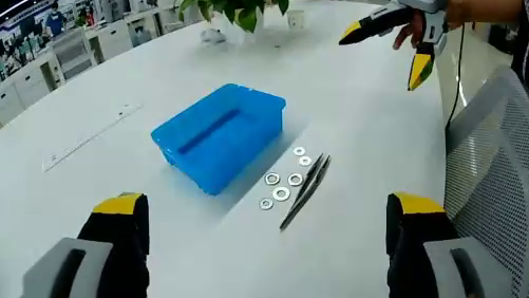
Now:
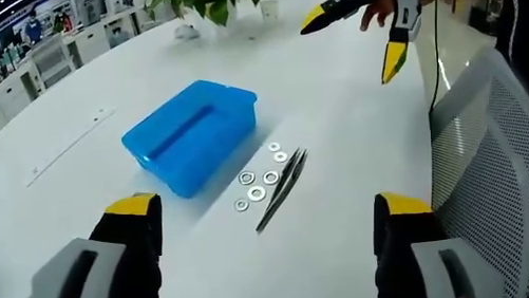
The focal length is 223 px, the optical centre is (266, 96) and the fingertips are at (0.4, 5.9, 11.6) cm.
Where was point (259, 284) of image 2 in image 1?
[278, 280]
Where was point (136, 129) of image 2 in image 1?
[165, 126]
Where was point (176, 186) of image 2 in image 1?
[203, 183]
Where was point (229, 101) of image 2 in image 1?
[258, 106]
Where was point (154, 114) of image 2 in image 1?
[184, 113]
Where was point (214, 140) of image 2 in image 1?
[242, 141]
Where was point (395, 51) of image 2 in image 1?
[421, 61]
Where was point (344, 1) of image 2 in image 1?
[379, 19]
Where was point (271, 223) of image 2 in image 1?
[293, 222]
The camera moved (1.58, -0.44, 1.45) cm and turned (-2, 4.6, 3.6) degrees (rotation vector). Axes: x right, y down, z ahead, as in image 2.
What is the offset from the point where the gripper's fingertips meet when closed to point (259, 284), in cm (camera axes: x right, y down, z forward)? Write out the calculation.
In image 1: (278, 280)
Lens distortion: too large to triangulate
Depth by eye ≈ 14.6 cm
Right of the camera ≈ -0.6 cm
Down from the camera ≈ 16.7 cm
Offset = (right, down, depth) - fingertips = (-0.6, 16.7, 14.6) - (0.4, 5.9, 11.6) = (-1.0, 10.8, 3.0) cm
Between the fingers? no
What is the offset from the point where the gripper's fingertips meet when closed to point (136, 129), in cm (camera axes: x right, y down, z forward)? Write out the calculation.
In image 1: (165, 126)
Lens distortion: too large to triangulate
Depth by eye ≈ 26.9 cm
Right of the camera ≈ -17.9 cm
Down from the camera ≈ 4.5 cm
Offset = (right, down, depth) - fingertips = (-17.9, 4.5, 26.9) - (0.4, 5.9, 11.6) = (-18.3, -1.4, 15.3) cm
Between the fingers? no
